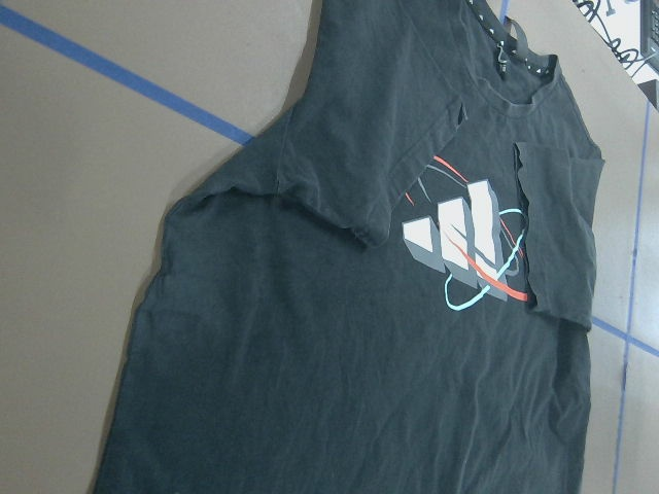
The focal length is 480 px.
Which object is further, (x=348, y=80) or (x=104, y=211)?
(x=348, y=80)

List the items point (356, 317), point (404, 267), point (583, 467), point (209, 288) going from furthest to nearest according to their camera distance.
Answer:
1. point (583, 467)
2. point (404, 267)
3. point (356, 317)
4. point (209, 288)

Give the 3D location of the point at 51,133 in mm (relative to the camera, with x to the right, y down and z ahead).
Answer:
(-149, -63, 256)

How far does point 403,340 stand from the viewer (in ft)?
1.324

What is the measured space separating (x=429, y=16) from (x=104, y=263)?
363mm

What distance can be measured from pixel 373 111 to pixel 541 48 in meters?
0.310

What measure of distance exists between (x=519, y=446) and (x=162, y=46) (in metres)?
0.490

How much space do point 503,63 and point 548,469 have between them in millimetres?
449

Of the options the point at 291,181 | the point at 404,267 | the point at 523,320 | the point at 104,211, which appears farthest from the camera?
the point at 523,320

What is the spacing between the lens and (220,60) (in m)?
0.319

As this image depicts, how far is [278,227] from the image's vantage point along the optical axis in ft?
1.106

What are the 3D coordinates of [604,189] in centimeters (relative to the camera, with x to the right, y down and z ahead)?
(38.2, -8.3, 66.5)

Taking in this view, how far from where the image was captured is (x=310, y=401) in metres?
0.344

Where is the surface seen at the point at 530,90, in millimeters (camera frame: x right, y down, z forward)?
(233, -185, 555)

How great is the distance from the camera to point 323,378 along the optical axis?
1.154ft

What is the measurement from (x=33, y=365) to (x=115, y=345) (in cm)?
4.1

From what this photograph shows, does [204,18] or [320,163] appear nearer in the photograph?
[204,18]

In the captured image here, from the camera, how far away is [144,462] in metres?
0.273

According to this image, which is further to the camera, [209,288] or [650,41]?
[650,41]

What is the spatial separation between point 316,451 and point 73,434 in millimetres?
162

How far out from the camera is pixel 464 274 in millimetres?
461

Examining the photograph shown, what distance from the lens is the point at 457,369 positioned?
444 mm

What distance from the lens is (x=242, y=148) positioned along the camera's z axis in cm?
32.2
